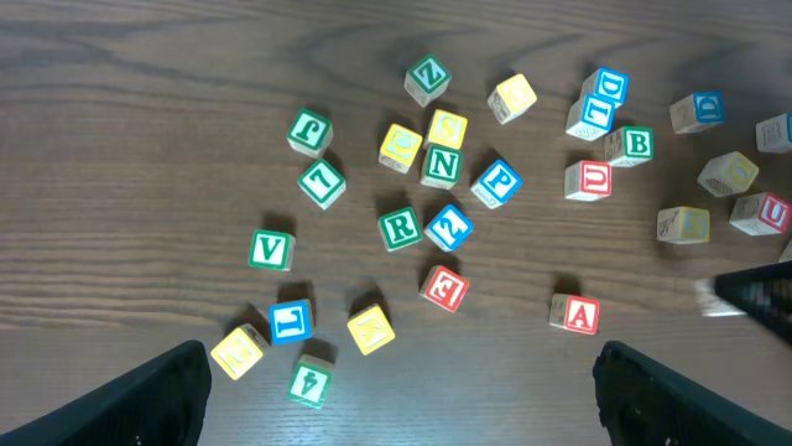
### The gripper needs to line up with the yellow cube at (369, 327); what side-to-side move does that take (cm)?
2.4 cm to the left.

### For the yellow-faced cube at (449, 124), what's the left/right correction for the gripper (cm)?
4.5 cm to the right.

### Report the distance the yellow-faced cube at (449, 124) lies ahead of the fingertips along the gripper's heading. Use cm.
29.1 cm.

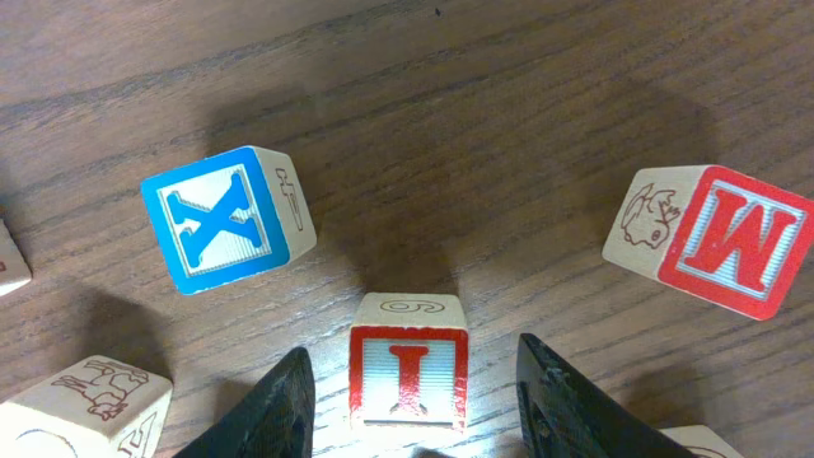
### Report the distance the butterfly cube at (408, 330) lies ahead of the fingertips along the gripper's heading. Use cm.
0.9 cm.

